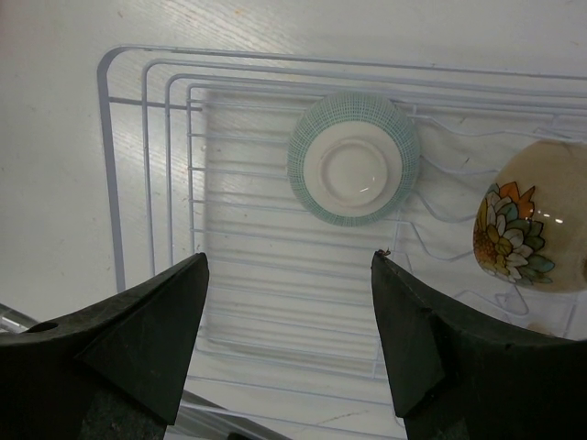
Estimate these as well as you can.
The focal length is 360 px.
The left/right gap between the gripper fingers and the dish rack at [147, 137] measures 14 cm left.
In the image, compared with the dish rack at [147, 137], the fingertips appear lower.
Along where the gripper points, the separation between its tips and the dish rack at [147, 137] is 20 cm.
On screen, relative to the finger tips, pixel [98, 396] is lower.
